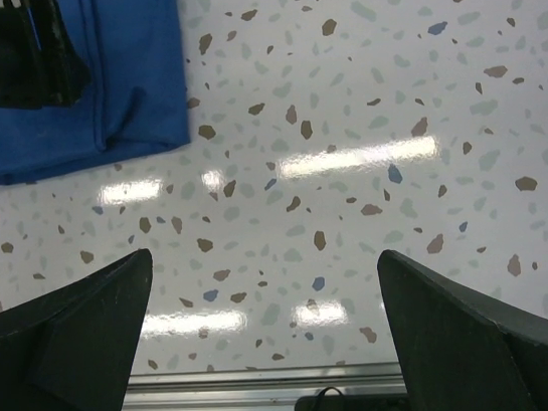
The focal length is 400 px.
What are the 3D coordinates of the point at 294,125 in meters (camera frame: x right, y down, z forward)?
(0.021, -0.086, 0.428)

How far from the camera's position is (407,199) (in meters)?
0.404

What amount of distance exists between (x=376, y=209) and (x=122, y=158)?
11.48 inches

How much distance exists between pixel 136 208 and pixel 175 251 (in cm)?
7.0

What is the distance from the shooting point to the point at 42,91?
13.56 inches

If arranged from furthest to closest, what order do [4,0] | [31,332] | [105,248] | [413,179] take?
[105,248] > [413,179] > [4,0] > [31,332]

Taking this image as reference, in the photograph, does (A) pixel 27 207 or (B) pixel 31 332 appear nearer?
(B) pixel 31 332

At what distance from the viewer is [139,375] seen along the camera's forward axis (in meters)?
0.452

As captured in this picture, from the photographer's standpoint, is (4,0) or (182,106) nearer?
(4,0)

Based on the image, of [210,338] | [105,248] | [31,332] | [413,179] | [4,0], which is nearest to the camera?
[31,332]

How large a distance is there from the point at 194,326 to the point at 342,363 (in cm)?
16.6

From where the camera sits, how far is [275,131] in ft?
1.415

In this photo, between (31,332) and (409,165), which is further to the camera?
(409,165)

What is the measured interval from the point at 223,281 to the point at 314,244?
0.355ft

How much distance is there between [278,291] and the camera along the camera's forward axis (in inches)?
16.71

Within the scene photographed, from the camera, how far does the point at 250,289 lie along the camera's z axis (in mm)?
430

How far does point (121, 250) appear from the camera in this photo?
46.0cm

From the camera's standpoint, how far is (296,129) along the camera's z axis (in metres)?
0.427

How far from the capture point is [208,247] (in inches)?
17.35

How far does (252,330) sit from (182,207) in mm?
157

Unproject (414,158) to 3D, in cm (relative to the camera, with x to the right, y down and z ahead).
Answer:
(14.3, -4.8, 40.4)

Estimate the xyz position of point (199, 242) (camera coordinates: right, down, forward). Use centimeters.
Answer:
(-8.4, 4.2, 44.3)

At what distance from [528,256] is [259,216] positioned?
269 mm
